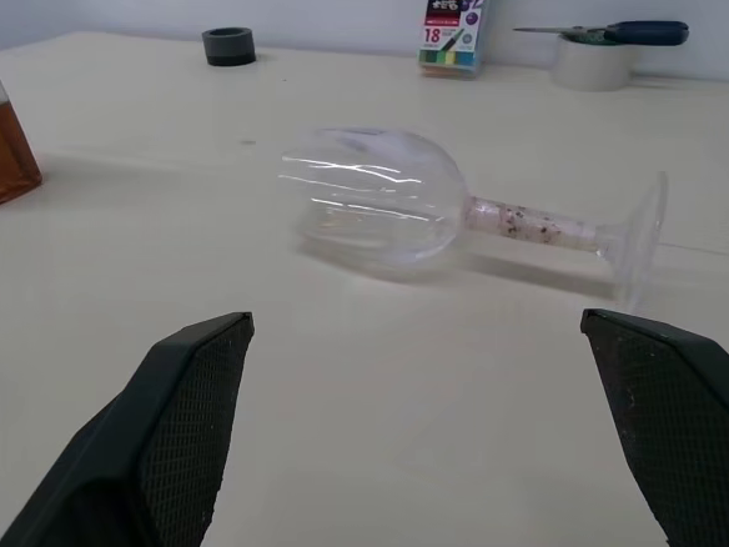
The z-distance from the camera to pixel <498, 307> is 22cm.
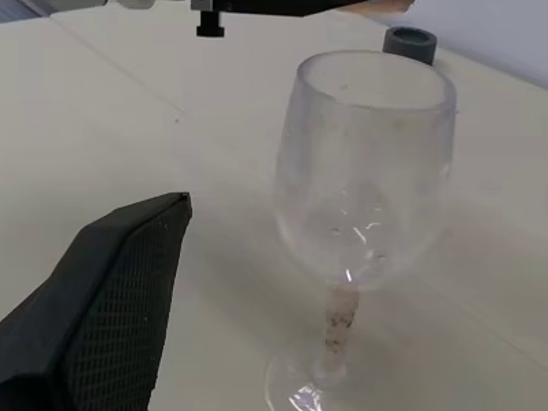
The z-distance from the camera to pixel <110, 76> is 56cm.
